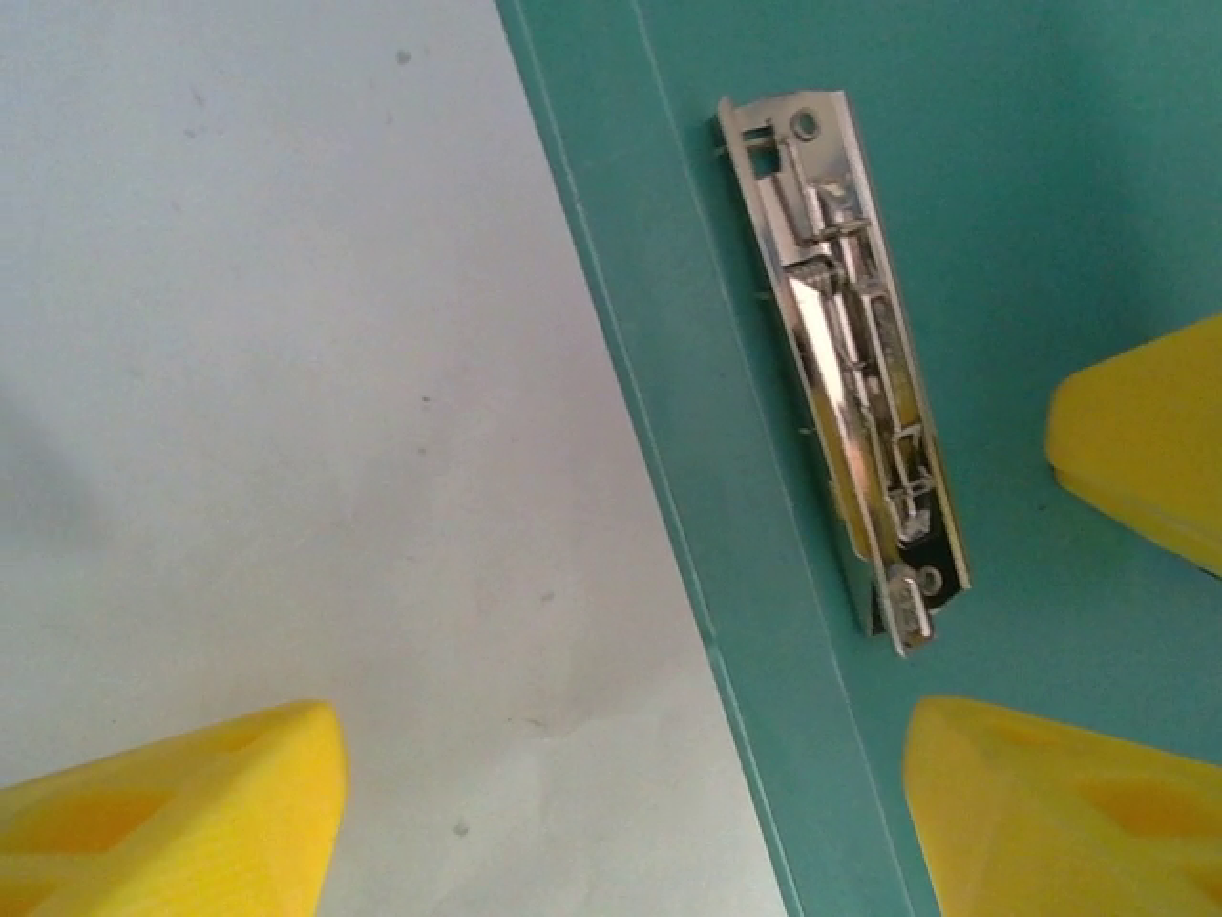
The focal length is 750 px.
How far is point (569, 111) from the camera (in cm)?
11.9
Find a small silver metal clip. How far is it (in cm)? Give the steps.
Position in the image: (791, 144)
Opposite edges: (779, 96), (931, 637)
Apparent size = √((931 − 779)² + (637 − 96)²) = 562 px
Real size ≈ 10.1 cm
Depth = focal length × real size ÷ apparent size = 750 × 10.1 ÷ 562 = 13.5 cm
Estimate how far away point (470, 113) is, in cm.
11.3
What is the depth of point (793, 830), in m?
0.134
